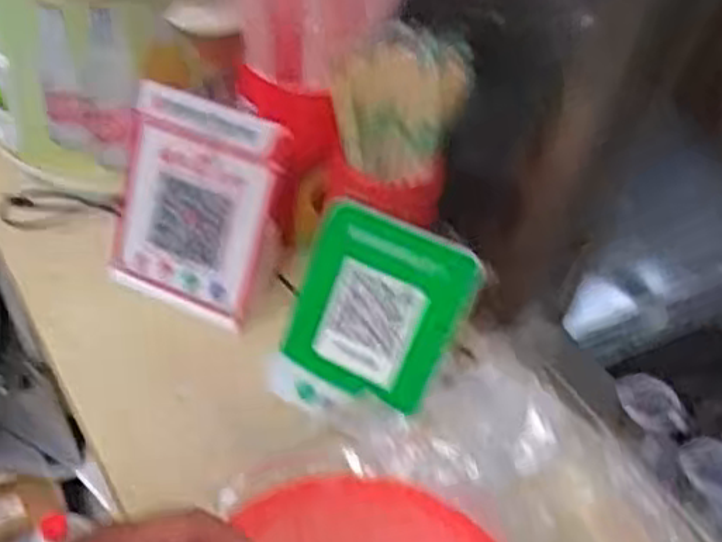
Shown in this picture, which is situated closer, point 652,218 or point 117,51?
point 117,51

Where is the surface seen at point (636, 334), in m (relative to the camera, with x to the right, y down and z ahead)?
(0.301, 0.073, 1.103)

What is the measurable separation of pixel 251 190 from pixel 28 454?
0.913 metres

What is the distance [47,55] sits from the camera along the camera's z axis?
2.489ft

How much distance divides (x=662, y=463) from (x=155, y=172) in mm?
433

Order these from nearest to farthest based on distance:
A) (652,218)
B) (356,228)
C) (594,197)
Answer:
(356,228)
(594,197)
(652,218)

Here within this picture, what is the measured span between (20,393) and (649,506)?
1028mm

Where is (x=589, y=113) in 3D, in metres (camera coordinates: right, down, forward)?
(0.147, -0.104, 0.659)

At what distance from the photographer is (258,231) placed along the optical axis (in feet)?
2.353

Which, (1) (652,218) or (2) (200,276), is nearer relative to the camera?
(2) (200,276)

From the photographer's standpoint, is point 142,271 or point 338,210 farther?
point 142,271

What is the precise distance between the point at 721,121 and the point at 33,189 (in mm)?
986

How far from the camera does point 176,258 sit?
2.456 ft

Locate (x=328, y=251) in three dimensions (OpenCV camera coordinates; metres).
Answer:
(-0.025, -0.014, 0.664)

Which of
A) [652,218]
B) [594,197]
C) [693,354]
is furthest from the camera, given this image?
[652,218]

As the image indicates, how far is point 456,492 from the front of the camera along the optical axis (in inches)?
24.55

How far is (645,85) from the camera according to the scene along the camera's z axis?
64.8cm

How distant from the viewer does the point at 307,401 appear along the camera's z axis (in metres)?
0.693

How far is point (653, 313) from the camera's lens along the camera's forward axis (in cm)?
111.7

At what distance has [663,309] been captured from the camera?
111.9cm

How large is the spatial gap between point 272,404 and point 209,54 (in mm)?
282

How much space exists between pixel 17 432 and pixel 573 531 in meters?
1.039

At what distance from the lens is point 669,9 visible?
1.951 ft
